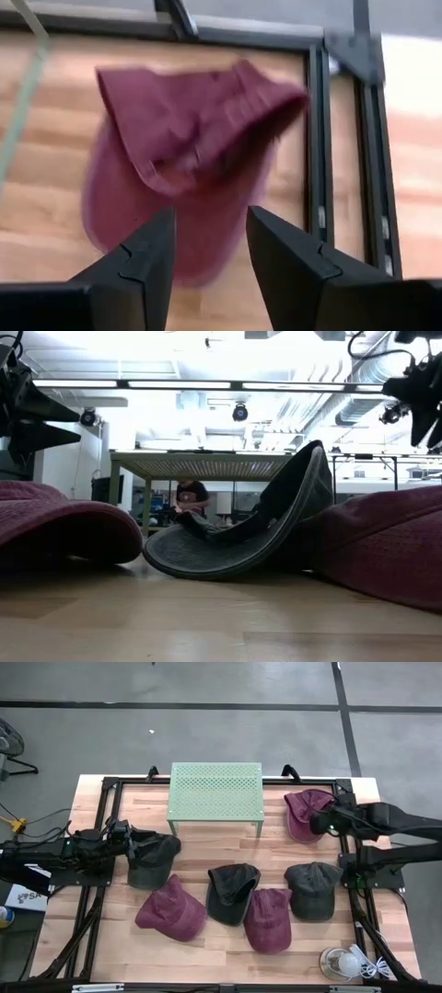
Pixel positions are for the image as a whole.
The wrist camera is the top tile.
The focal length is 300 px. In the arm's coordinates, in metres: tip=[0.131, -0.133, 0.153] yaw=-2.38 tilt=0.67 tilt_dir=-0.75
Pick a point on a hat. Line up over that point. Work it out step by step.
Hat: at (186, 157)
Spot straight below the gripper: (209, 241)
Gap right in the image ≈ -0.019 m
Gap up in the image ≈ 0.077 m
Image right, in the arm's axes = (cos(yaw), sin(yaw)) = (cos(-2.38), sin(-2.38)) = (-0.724, -0.690)
Image up, in the arm's axes = (-sin(yaw), cos(yaw)) = (0.690, -0.724)
Move = gap right * image right + gap up * image up = -0.019 * (-0.724, -0.690) + 0.077 * (0.690, -0.724) = (0.067, -0.043) m
New position = tip + move = (0.131, -0.133) + (0.067, -0.043) = (0.198, -0.176) m
Distance to move = sqrt(0.067^2 + (-0.043)^2) = 0.080 m
Lined up to begin with (within 0.02 m)? 0.080 >= 0.02, so no
